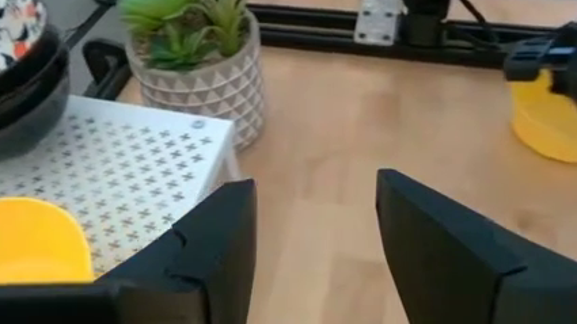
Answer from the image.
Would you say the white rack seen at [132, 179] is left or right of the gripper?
left
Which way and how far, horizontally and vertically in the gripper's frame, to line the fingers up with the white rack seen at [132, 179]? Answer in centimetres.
10.4 centimetres to the left, then 9.0 centimetres down
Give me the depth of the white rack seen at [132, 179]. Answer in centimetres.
29.5 centimetres
